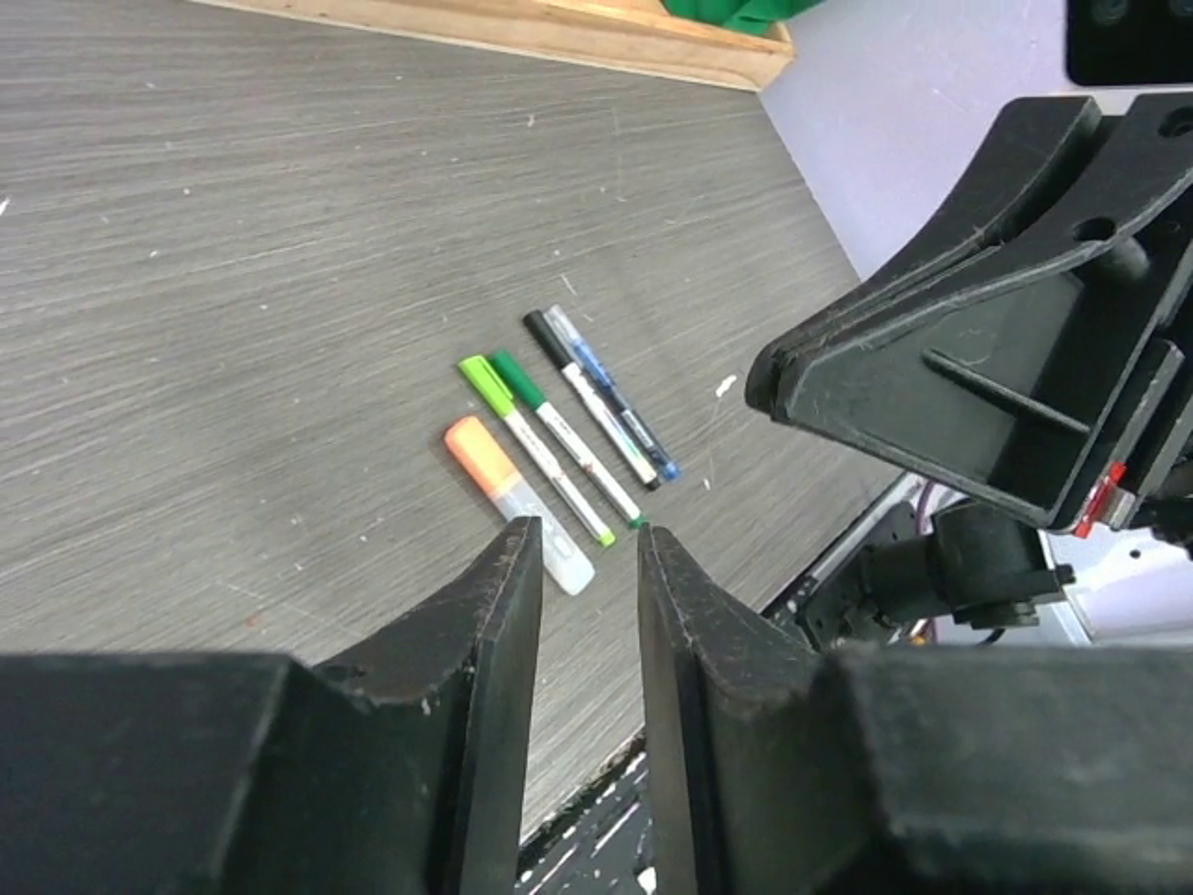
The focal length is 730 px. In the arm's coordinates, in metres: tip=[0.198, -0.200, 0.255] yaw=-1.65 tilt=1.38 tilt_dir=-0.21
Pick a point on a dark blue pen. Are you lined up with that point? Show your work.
Dark blue pen: at (556, 317)
Spot straight below the gripper: (290, 679)
Error right in the picture ≈ 0.121 m
Error up in the picture ≈ 0.239 m
Picture right, in the arm's axes = (cos(yaw), sin(yaw)) = (cos(-1.65), sin(-1.65)) = (-0.079, -0.997)
Picture up, in the arm's axes = (-sin(yaw), cos(yaw)) = (0.997, -0.079)
Move = error right × picture right + error up × picture up = 0.121 × (-0.079, -0.997) + 0.239 × (0.997, -0.079) = (0.229, -0.140) m
Target = tip + move = (0.198, -0.200) + (0.229, -0.140) = (0.427, -0.340) m
Length of the move = √(0.229² + (-0.140)²) = 0.268 m
Lined up (within 0.02 m)? 0.268 ≥ 0.02, so no
